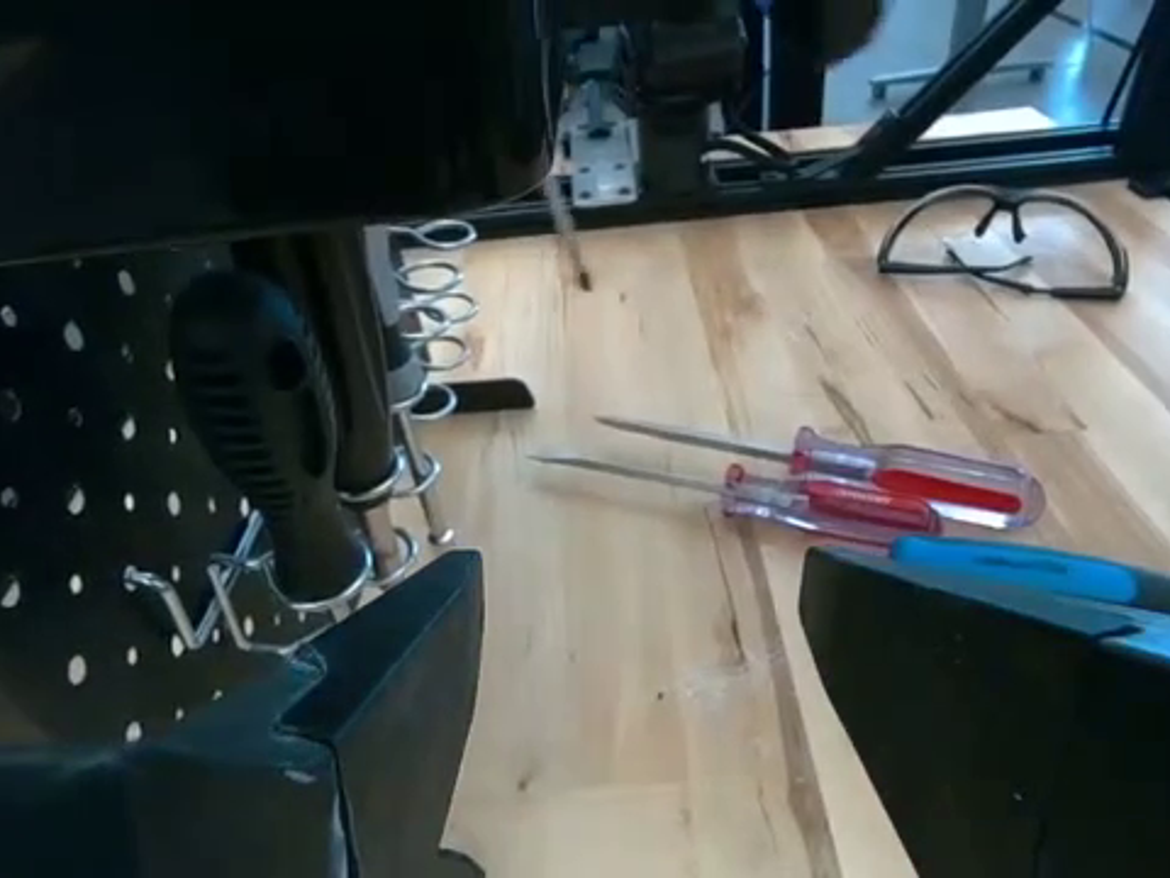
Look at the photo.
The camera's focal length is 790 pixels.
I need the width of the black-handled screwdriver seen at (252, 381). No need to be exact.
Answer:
1 inch.
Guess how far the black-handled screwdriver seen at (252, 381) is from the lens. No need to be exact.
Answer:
6 inches.
